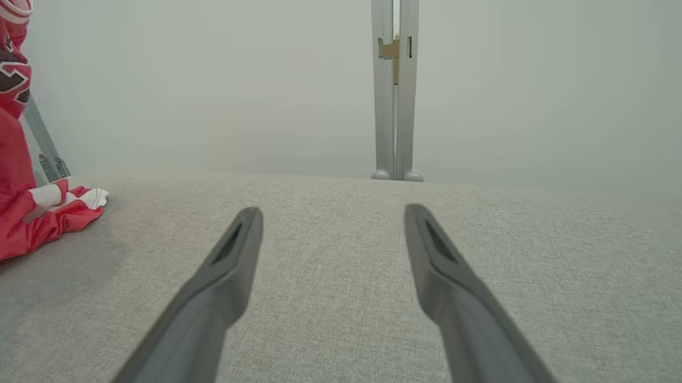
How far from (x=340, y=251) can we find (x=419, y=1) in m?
0.482

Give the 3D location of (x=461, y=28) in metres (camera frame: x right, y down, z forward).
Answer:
(0.200, -0.272, 0.596)

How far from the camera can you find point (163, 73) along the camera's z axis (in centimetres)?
77.6

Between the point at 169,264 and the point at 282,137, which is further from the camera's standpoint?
the point at 282,137

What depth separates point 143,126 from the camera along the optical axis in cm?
86.2

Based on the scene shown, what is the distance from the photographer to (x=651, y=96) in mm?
572

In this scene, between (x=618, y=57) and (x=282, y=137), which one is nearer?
(x=618, y=57)

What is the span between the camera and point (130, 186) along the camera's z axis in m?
0.475

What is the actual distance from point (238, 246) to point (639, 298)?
0.962 ft

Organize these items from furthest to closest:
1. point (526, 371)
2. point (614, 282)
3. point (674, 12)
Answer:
1. point (674, 12)
2. point (614, 282)
3. point (526, 371)

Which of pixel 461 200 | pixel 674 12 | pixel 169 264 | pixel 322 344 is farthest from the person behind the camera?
pixel 674 12

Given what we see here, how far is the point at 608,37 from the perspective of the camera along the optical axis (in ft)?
1.807

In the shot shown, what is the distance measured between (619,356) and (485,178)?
0.519 m

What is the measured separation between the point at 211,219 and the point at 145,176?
0.209 metres

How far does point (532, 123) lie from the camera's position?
0.637 m

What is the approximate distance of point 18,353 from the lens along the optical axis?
0.241m

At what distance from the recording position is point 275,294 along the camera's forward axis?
0.890ft

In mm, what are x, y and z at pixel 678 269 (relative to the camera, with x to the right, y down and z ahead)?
(259, 60, 279)

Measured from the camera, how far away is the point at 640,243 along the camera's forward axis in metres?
0.310

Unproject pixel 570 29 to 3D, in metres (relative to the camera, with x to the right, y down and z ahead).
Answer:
(0.356, -0.252, 0.560)

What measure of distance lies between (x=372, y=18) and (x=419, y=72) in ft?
0.416

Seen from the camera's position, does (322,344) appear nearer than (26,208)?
Yes

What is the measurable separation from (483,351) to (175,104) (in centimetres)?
87.9
